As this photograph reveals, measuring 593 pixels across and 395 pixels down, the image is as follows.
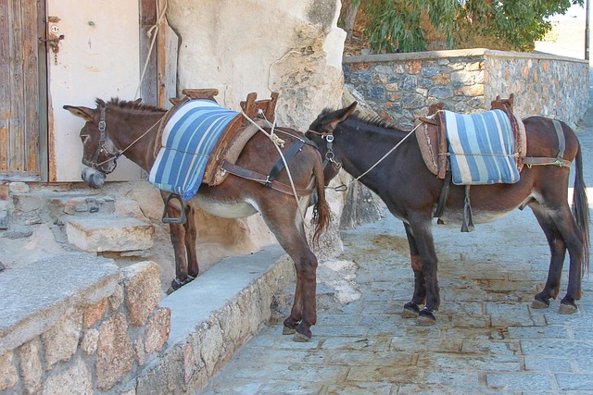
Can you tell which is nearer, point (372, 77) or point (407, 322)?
point (407, 322)

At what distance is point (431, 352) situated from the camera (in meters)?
4.73

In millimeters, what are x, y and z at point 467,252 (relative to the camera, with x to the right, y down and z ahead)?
(1812, 579, 7426)

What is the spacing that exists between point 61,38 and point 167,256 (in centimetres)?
211

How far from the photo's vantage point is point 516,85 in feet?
42.6

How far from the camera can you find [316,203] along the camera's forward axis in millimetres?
5277

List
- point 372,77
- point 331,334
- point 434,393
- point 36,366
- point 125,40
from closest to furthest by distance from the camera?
point 36,366 → point 434,393 → point 331,334 → point 125,40 → point 372,77

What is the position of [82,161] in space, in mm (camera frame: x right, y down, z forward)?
(-1848, -311, 6035)

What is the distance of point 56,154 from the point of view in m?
6.07

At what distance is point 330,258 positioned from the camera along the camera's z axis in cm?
705

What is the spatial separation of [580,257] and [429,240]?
1277mm

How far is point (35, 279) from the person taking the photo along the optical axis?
2963 millimetres

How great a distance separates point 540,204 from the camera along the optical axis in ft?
18.5

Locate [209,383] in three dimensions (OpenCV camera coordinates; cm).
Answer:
(-53, 114, 428)

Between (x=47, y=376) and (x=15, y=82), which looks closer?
(x=47, y=376)

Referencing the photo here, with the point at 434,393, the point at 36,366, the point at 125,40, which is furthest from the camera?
the point at 125,40

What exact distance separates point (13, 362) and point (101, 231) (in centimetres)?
301

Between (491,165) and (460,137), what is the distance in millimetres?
317

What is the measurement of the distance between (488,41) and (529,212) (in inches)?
289

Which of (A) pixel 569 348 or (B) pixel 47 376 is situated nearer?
(B) pixel 47 376

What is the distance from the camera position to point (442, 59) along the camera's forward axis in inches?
448

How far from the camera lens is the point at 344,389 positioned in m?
4.12

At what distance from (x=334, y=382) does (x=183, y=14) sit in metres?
4.03
